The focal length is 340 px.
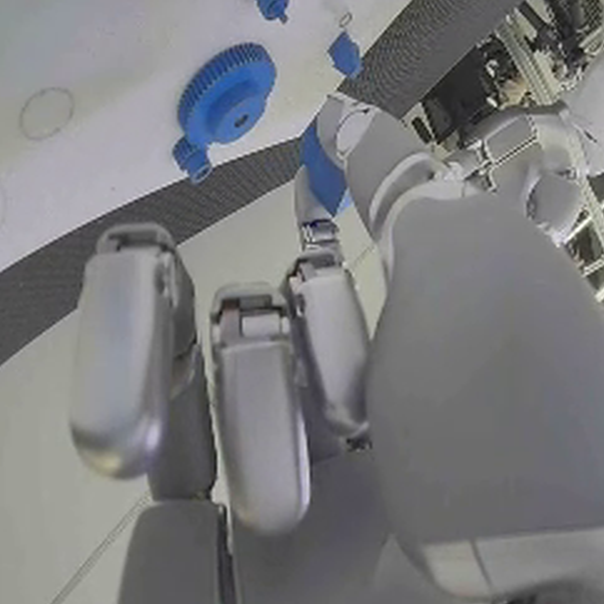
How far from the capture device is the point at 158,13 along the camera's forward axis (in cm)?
11.5

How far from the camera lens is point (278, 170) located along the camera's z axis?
44.6 centimetres

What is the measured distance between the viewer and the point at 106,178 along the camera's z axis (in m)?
0.184

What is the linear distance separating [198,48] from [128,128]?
50 millimetres

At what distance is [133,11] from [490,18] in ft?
1.752

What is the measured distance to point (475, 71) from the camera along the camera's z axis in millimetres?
1520

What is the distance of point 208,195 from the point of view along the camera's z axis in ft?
1.189

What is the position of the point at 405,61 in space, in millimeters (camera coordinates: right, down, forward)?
(123, -249, 373)

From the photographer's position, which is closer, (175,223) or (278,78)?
(278,78)

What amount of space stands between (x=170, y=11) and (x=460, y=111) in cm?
195.8

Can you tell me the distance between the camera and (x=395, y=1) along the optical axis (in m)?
0.218

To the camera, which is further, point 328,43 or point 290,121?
point 290,121

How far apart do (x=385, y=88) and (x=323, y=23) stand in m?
0.271

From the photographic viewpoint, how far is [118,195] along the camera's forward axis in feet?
0.688

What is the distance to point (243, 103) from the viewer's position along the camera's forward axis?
183 millimetres

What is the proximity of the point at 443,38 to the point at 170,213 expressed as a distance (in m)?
0.386

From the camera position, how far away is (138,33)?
0.117 m

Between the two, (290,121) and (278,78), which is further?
(290,121)

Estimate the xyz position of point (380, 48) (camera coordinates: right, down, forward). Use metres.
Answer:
(0.071, -0.207, 0.298)

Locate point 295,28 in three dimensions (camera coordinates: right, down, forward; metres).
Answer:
(-0.011, -0.133, 0.183)

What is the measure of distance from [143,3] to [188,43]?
3.7 centimetres
